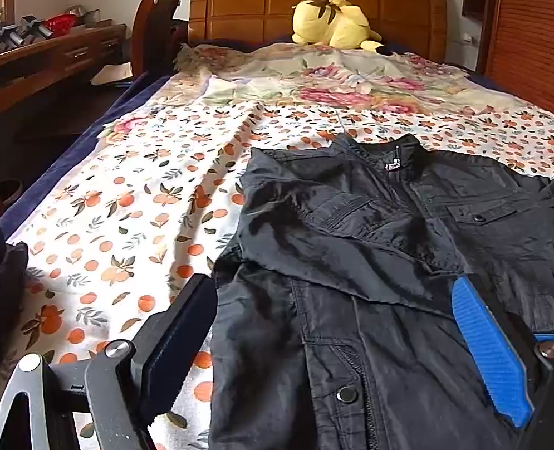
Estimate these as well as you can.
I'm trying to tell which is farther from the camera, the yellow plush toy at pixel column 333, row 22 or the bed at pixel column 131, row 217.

the yellow plush toy

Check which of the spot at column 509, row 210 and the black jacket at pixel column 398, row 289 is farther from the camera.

the spot at column 509, row 210

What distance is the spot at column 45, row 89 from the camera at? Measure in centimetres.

roughly 105.9 centimetres

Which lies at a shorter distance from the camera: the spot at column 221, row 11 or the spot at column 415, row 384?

the spot at column 415, row 384

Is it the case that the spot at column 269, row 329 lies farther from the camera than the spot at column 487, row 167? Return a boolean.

false

